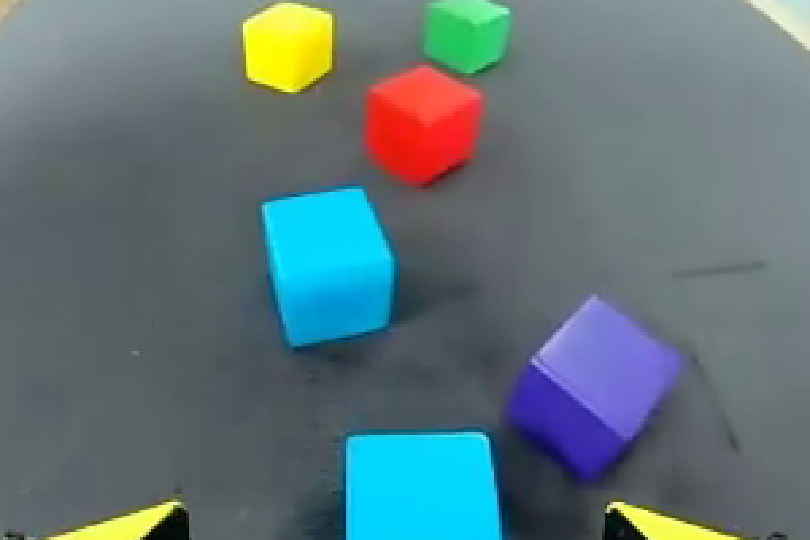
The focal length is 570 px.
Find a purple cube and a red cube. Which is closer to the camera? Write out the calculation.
Purple cube: pixel (589, 382), depth ~ 12.7 cm
Red cube: pixel (422, 120), depth ~ 18.5 cm
Comparison: 12.7 < 18.5
Answer: purple cube
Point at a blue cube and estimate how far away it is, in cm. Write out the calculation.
Pixel: (422, 514)
Endpoints: (345, 518), (502, 514)
Apparent size = sqrt((502 - 345)**2 + (518 - 514)**2) = 157 px
Physical size ~ 3.0 cm
Distance = focal length * physical size / apparent size = 570 * 3.0 / 157 = 10.9 cm
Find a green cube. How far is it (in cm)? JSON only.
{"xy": [468, 33], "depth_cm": 24.6}
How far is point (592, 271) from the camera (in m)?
0.190
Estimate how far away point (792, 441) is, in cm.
15.4
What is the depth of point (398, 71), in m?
0.259
